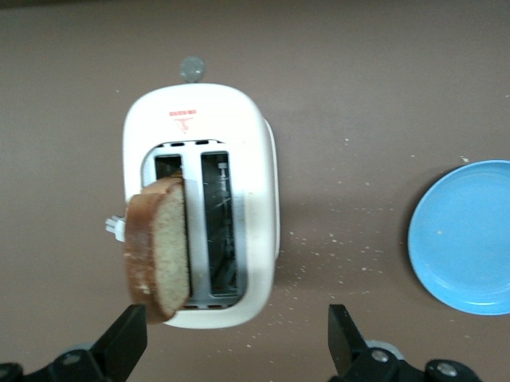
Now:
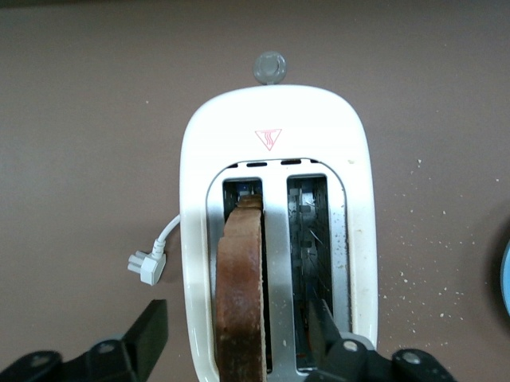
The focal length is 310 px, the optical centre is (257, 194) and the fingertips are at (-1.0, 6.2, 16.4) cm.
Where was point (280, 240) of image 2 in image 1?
[196, 201]
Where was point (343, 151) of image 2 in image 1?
[239, 134]
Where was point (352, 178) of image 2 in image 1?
[245, 154]
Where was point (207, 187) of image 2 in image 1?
[142, 161]
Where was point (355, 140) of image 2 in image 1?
[248, 125]
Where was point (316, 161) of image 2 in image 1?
[220, 141]
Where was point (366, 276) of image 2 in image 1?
[258, 226]
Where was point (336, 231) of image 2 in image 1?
[236, 193]
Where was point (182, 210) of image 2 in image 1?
[125, 179]
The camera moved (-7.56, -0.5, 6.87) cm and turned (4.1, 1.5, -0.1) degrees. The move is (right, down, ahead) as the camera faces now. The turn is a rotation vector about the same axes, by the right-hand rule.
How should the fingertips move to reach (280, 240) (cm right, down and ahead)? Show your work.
Match in image 1: (196, 201)
Lens distortion: small
With the camera's turn undone = (196, 201) rotated by (-4.1, -1.5, 0.1) degrees = (187, 223)
Shift in x = 187 - 280 = -93 px
Pixels from centre = 187 - 257 = -70 px
Depth = (focal length * move right - pixels from centre * move ahead) / shift = (310 * (-7.56) - (-70) * 6.87) / (-93) = (-2343.6 - (-480.9)) / (-93) = -1862.7 / (-93) = 20.0 cm
Right of the camera = (x - centre x) * depth / focal length = (280 - 257) * 20.0 / 310 = 1.5 cm
Down from the camera = (y - centre y) * depth / focal length = (240 - 194) * 20.0 / 310 = 3.0 cm
From the fingertips = (right, down, depth) - fingertips = (1.5, 3.0, 20.0) - (-1.0, 6.2, 16.4) = (2.5, -3.2, 3.6) cm
Between the fingers? no
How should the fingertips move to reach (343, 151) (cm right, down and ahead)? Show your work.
Match in image 1: (239, 134)
Lens distortion: small
With the camera's turn undone = (239, 134) rotated by (-4.1, -1.5, 0.1) degrees = (231, 157)
Shift in x = 231 - 343 = -112 px
Pixels from centre = 231 - 257 = -26 px
Depth = (focal length * move right - pixels from centre * move ahead) / shift = (310 * (-7.56) - (-26) * 6.87) / (-112) = (-2343.6 - (-178.62)) / (-112) = -2164.98 / (-112) = 19.3 cm
Right of the camera = (x - centre x) * depth / focal length = (343 - 257) * 19.3 / 310 = 5.4 cm
Down from the camera = (y - centre y) * depth / focal length = (151 - 194) * 19.3 / 310 = -2.7 cm
From the fingertips = (right, down, depth) - fingertips = (5.4, -2.7, 19.3) - (-1.0, 6.2, 16.4) = (6.4, -8.9, 2.9) cm
Between the fingers? no
